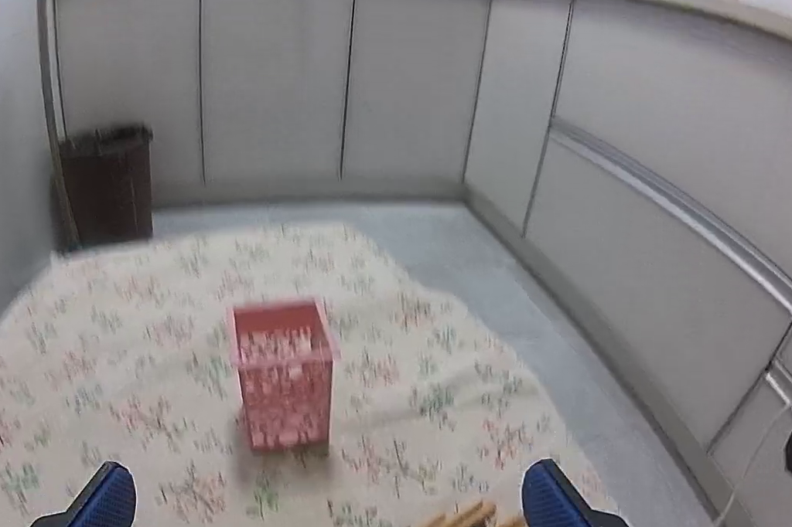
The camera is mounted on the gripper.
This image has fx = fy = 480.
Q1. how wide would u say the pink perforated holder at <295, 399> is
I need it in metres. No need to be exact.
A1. I'd put it at 0.07 metres.

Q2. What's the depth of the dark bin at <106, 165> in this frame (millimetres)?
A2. Roughly 961 millimetres from the viewpoint.

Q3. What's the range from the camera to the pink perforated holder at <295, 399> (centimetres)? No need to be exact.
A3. Maybe 36 centimetres.

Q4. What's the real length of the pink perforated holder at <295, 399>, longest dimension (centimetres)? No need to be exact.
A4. Probably 12 centimetres.

